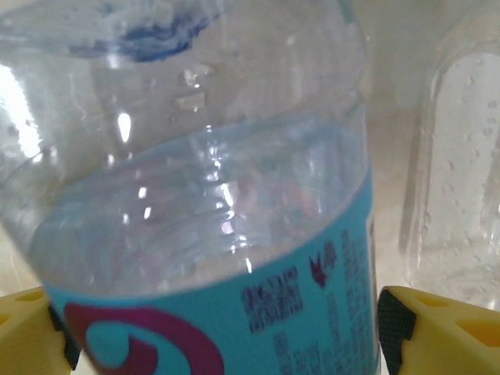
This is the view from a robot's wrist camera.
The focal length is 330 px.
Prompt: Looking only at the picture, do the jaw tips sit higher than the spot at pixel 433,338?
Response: Yes.

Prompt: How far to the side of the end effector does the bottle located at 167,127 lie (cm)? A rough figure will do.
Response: Left 2 centimetres.

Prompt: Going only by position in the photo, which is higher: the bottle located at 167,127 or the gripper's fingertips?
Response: The bottle located at 167,127.

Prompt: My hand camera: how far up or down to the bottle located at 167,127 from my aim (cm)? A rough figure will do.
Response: Up 4 centimetres.

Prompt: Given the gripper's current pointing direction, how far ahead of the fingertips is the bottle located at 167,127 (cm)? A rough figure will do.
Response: 3 centimetres.

